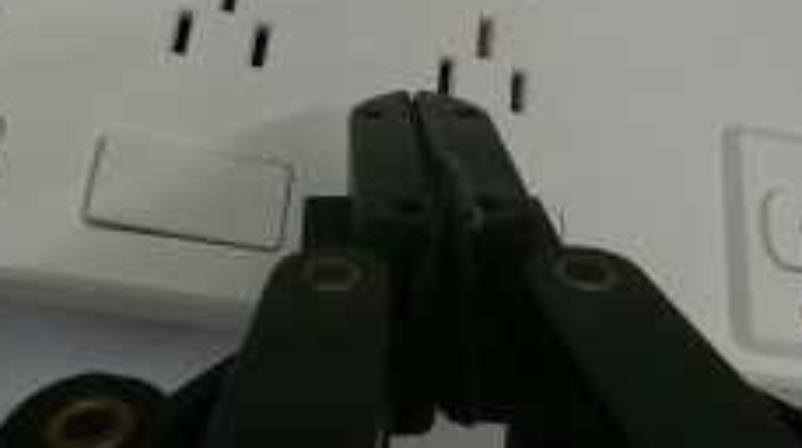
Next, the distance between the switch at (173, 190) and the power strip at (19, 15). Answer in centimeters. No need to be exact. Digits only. 4
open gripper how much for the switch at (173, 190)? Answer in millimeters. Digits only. 13
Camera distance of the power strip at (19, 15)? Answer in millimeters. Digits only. 121
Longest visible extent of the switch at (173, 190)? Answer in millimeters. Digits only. 28
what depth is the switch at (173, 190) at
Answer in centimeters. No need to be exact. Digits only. 11
